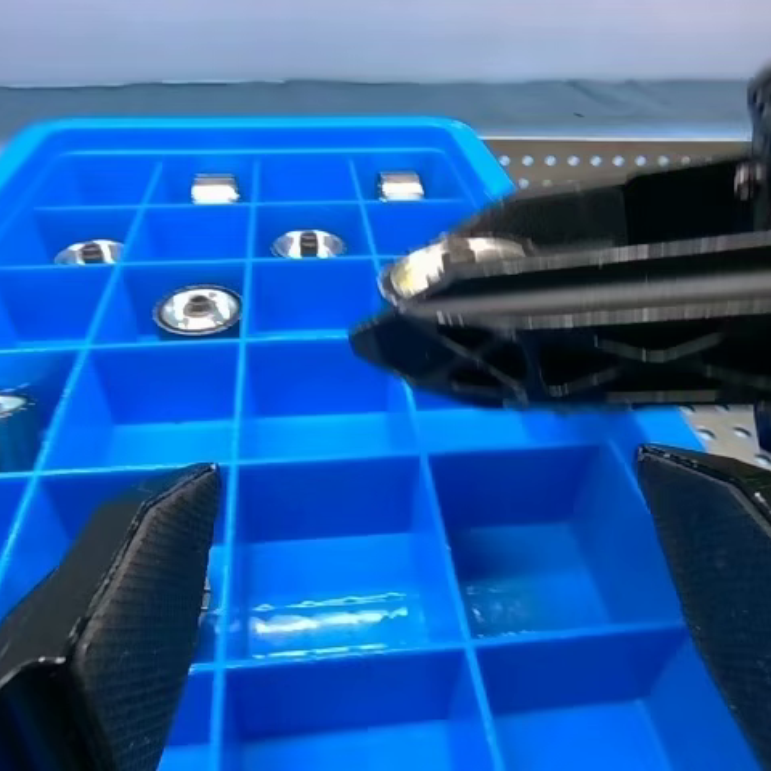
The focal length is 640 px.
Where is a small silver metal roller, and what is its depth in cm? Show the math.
Position in the image: (195, 312)
Opposite edges: (155, 310), (240, 310)
Size in pixels = 240 - 155 = 85 px
Real size ~ 3.2 cm
Depth = focal length * real size / size in pixels = 640 * 3.2 / 85 = 24.1 cm
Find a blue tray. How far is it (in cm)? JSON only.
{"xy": [498, 651], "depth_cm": 13.7}
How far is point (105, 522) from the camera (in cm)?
7.6
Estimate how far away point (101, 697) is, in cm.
6.2
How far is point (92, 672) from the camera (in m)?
0.061
